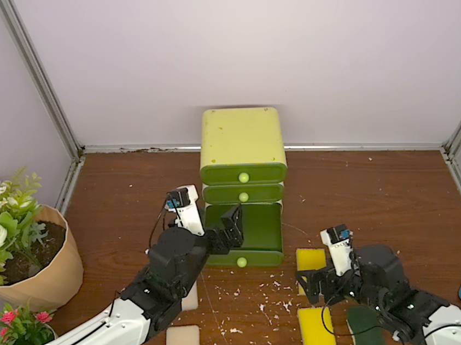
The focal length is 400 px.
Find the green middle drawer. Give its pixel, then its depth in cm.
(217, 193), 97.0 cm
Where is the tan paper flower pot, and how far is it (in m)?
(46, 271), 0.780 m
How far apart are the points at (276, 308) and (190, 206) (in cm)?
36.5
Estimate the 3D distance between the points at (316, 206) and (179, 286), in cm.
56.9
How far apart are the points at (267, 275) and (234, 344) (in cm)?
18.1
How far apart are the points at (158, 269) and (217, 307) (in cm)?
35.5
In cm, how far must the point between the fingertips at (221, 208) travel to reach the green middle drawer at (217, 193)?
16.9
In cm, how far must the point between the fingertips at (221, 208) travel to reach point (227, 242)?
9.8
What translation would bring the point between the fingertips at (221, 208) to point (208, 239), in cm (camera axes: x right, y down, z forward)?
-1.9, 5.2, -8.7
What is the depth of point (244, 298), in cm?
92.7
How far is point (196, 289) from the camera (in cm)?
93.2
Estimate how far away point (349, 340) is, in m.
0.859
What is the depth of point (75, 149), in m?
1.247
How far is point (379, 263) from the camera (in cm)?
63.4
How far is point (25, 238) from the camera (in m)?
0.786
